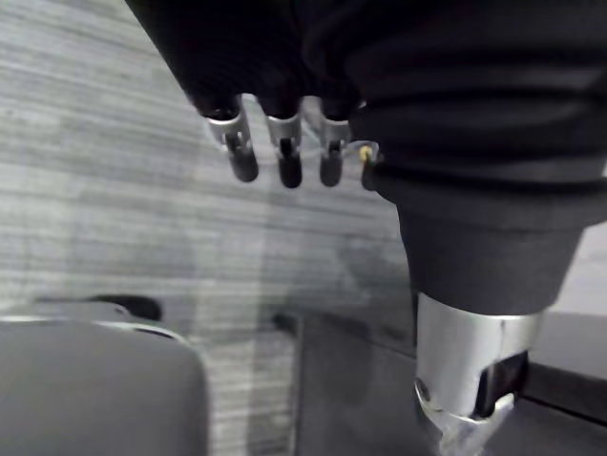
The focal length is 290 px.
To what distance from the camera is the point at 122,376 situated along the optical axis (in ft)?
0.483

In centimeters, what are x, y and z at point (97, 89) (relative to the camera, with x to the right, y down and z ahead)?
(-38.3, -25.7, 56.5)

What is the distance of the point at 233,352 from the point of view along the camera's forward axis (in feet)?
1.947

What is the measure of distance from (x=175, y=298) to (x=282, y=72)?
0.567 metres

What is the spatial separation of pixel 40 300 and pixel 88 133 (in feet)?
0.981

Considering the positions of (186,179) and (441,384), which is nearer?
(441,384)

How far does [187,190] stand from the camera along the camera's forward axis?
60.2cm

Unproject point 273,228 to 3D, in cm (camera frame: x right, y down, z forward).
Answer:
(-6.7, 0.1, 66.2)

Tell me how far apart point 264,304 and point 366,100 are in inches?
23.85

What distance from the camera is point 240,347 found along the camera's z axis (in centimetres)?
60.1

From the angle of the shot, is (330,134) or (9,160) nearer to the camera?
(330,134)

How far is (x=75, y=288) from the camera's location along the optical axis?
19.94 inches

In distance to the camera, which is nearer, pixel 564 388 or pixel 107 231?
pixel 564 388

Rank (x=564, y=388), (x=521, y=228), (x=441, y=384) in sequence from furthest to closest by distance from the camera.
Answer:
(x=564, y=388)
(x=441, y=384)
(x=521, y=228)

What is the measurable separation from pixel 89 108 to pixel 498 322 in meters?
0.699

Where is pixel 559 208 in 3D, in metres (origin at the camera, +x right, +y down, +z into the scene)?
(0.043, -0.003, 0.047)

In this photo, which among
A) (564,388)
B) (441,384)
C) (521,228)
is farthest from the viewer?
(564,388)

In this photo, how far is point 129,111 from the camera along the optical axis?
0.581 m

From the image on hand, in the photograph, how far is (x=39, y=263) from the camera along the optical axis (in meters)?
0.493

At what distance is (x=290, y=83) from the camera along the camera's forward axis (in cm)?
8.9

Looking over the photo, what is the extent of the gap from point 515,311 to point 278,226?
614 millimetres

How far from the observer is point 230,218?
628 mm

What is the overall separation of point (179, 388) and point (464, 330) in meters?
0.153
